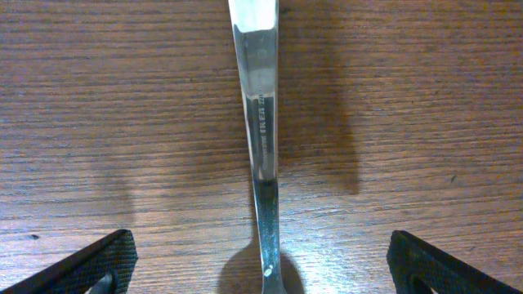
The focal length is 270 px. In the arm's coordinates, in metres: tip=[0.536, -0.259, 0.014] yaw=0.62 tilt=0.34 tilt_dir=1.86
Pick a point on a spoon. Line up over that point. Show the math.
Spoon: at (257, 95)
Spot straight below the gripper: (254, 227)
Error right in the picture ≈ 0.000 m
Error up in the picture ≈ 0.053 m
Picture right, in the arm's axes = (cos(yaw), sin(yaw)) = (cos(0.62), sin(0.62)) = (0.814, 0.581)
Picture up, in the arm's axes = (-sin(yaw), cos(yaw)) = (-0.581, 0.814)
Move = error right * picture right + error up * picture up = 0.000 * (0.814, 0.581) + 0.053 * (-0.581, 0.814) = (-0.031, 0.043) m
Goal = tip + move = (0.536, -0.259) + (-0.031, 0.043) = (0.505, -0.216) m
Distance to move = sqrt((-0.031)^2 + 0.043^2) = 0.053 m
Lined up to begin with (within 0.02 m)? 0.053 >= 0.02, so no
